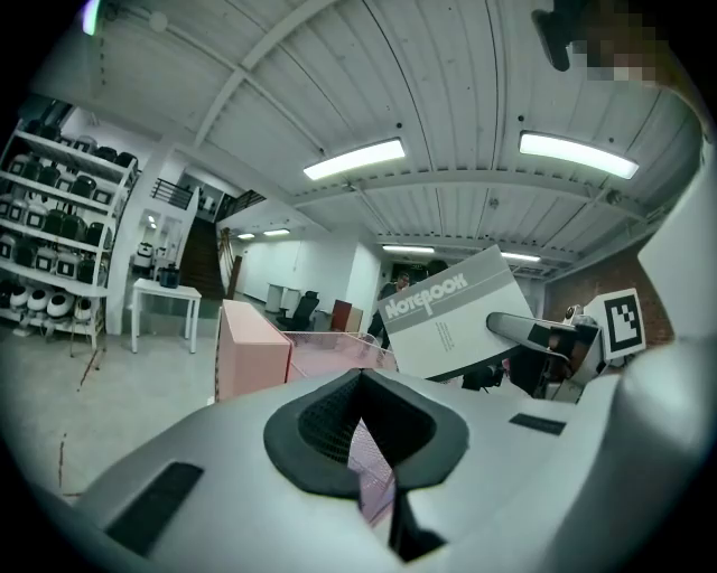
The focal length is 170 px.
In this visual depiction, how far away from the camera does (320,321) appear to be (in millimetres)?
3412

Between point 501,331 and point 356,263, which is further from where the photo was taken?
point 356,263

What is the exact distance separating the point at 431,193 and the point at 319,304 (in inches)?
125.42

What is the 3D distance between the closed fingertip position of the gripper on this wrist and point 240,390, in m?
0.144

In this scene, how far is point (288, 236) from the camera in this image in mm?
4725

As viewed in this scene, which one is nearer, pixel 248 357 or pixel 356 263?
pixel 248 357

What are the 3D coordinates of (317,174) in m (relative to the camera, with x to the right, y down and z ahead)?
(-0.489, -1.319, 1.750)

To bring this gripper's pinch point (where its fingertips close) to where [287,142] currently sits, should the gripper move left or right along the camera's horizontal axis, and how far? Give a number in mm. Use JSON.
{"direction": "left", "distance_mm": 938}

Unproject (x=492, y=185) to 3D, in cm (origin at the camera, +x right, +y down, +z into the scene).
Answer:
(153.5, -116.3, 148.1)

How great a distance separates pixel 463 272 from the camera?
0.211m

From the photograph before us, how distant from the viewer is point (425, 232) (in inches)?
141.52

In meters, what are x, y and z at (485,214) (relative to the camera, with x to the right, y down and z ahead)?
(2.112, -1.198, 2.320)

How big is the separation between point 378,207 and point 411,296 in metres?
3.204

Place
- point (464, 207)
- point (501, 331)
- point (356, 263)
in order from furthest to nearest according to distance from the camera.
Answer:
point (356, 263), point (464, 207), point (501, 331)

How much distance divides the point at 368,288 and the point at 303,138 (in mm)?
3403

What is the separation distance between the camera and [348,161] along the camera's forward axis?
1499 millimetres

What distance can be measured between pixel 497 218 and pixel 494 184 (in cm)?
118.4

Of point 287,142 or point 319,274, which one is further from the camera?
point 319,274

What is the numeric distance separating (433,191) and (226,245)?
5952mm

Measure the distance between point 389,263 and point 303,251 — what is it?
8.265 feet

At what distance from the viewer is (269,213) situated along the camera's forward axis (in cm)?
397.6

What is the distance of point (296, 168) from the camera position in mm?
2231

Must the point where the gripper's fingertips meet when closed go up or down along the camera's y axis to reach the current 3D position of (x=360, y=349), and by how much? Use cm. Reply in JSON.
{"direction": "down", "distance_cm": 10.9}

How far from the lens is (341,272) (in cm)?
378.8

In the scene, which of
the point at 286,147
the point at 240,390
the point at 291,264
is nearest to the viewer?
the point at 240,390

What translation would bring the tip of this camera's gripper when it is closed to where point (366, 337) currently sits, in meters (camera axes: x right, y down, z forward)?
(0.016, 0.107, 0.400)

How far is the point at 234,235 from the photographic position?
4892mm
